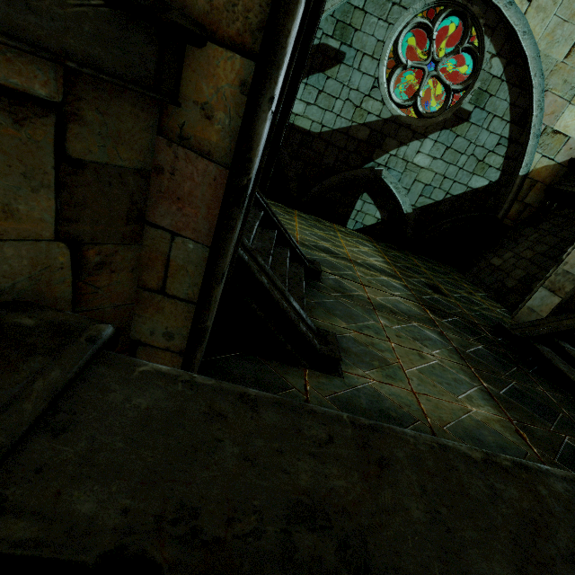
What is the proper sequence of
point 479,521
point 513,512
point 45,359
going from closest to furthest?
point 45,359
point 479,521
point 513,512

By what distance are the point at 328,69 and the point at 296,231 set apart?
15.7ft

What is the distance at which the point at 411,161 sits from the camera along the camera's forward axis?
9.24 meters

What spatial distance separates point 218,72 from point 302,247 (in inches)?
216

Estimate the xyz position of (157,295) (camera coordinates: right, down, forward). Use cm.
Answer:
(-79, 5, 174)

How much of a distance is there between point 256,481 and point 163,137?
60.0 inches

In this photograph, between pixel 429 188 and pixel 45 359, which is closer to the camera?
pixel 45 359

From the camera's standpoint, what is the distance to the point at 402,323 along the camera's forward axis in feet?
16.5

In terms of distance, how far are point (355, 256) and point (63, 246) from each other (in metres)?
6.84

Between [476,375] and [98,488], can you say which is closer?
[98,488]

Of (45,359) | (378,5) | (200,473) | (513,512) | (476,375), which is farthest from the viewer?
(378,5)

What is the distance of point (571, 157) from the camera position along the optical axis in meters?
9.02

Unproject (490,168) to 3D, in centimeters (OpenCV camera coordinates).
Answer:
(656, -386, 931)

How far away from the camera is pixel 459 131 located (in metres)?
8.84

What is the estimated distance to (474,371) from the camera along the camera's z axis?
447 cm

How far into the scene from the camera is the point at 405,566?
3.32 feet

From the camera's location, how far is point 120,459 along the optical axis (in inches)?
38.8

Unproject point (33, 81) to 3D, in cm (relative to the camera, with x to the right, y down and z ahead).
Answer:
(-88, -71, 100)

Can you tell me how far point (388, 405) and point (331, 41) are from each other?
366 inches

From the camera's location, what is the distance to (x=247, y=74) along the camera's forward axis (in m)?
1.23

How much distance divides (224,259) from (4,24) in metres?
1.07

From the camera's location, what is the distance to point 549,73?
8.09m

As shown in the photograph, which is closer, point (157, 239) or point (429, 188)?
point (157, 239)
